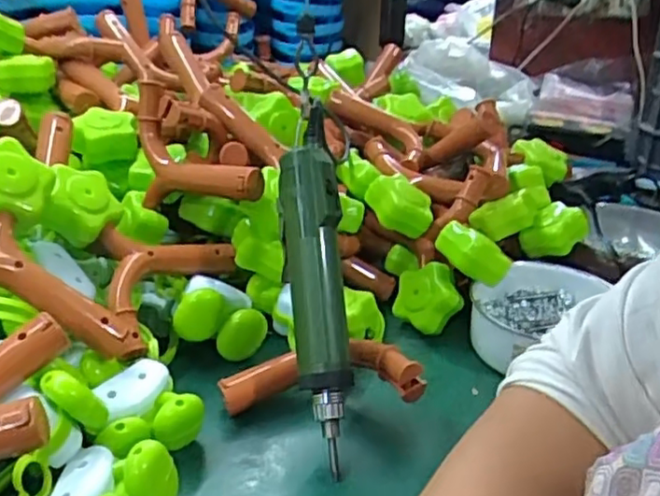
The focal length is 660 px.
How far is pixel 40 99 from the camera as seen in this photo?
70.5 cm

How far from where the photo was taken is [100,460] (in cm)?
43.6

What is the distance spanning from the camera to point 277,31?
1.038m

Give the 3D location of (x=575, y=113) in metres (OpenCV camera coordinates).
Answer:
(0.367, -0.201, 0.990)

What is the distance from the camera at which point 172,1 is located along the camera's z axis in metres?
0.904

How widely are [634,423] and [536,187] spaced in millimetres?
410

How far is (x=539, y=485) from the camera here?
1.066 ft

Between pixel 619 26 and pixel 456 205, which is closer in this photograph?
pixel 456 205

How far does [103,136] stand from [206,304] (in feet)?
0.656

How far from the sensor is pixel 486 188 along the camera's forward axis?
0.669 metres

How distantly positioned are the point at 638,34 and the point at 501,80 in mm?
216

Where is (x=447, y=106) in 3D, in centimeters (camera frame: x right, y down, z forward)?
(14.4, -17.3, 81.1)

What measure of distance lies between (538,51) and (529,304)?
0.615m

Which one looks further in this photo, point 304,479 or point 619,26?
point 619,26

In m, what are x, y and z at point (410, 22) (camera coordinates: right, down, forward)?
(0.137, -0.383, 1.128)

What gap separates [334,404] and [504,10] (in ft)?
2.829

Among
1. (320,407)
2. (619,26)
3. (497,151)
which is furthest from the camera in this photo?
(619,26)

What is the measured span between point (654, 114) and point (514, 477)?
0.569 m

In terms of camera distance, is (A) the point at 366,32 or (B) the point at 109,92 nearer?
(B) the point at 109,92

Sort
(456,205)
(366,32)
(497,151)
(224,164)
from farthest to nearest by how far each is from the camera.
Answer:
(366,32), (497,151), (456,205), (224,164)

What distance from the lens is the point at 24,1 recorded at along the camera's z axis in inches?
29.15

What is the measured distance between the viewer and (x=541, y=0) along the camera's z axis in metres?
1.048

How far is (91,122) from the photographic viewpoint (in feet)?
2.118
